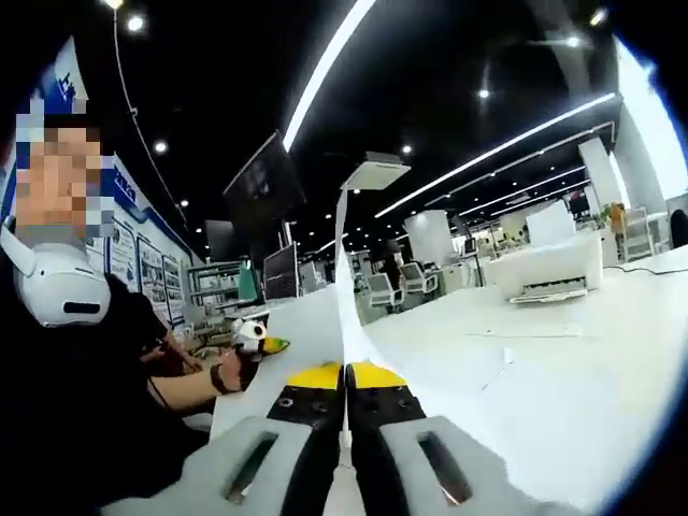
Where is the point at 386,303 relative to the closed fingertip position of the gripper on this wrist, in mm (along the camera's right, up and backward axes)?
(690, -667, -3619)

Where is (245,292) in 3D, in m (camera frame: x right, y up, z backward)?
(-0.756, -0.243, -1.599)

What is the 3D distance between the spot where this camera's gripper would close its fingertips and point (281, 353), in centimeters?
30.1

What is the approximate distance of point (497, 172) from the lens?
13.591 feet

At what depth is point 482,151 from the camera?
322.9 centimetres

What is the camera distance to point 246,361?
0.397 m

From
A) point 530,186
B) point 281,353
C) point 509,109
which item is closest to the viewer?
point 281,353

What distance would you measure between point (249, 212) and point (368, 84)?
202.9 cm

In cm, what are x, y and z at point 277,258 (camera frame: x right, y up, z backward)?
(-31.9, 1.2, -104.6)

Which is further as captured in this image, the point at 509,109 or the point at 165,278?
the point at 165,278

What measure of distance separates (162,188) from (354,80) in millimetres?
3209

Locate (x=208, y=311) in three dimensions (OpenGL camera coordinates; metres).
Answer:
(-3.029, -1.111, -4.269)

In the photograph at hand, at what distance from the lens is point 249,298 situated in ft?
5.296

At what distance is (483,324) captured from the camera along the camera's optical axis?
500mm

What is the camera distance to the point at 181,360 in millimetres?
1260

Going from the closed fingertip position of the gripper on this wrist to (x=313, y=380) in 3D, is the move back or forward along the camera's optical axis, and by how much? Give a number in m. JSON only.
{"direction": "back", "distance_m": 0.036}

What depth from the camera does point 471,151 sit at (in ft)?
11.070

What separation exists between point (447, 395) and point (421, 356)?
17.4 centimetres

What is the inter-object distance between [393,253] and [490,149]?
2.927 m

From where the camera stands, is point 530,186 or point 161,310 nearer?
point 161,310

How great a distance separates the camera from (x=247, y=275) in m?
1.630

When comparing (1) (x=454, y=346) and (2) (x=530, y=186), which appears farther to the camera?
(2) (x=530, y=186)

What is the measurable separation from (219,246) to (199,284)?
4311 mm

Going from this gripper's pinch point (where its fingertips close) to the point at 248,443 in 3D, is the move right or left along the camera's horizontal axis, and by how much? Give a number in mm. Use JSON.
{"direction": "left", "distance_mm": 40}

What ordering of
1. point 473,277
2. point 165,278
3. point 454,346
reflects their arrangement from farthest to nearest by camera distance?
1. point 473,277
2. point 165,278
3. point 454,346

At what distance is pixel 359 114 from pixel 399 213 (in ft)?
11.450

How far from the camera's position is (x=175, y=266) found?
3.461 m
